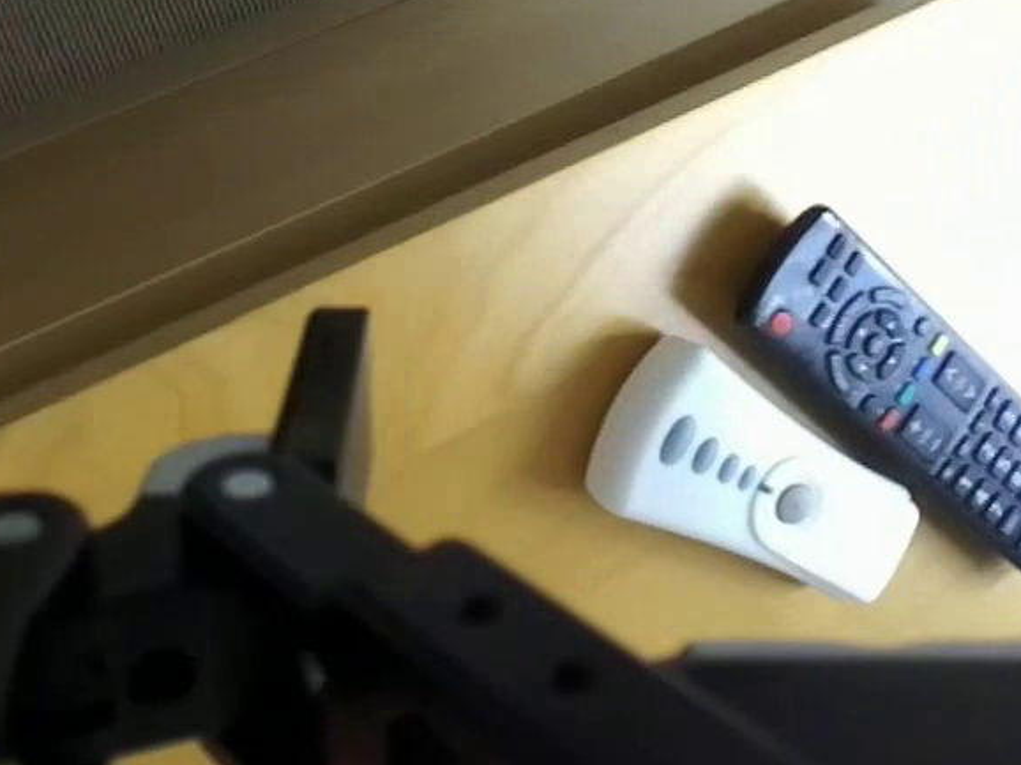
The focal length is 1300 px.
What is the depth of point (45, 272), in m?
0.463
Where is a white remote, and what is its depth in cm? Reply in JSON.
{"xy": [753, 472], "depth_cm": 41.7}
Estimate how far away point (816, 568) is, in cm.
43.5
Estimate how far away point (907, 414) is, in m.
0.448
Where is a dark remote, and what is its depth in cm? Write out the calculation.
Position in the image: (928, 401)
Endpoints: (874, 471), (983, 360)
Size in the image = √((983 - 874)² + (471 - 360)²) = 156 px
True size ≈ 5.5 cm
Depth = focal length × true size / size in the image = 1300 × 5.5 / 156 = 45.8 cm
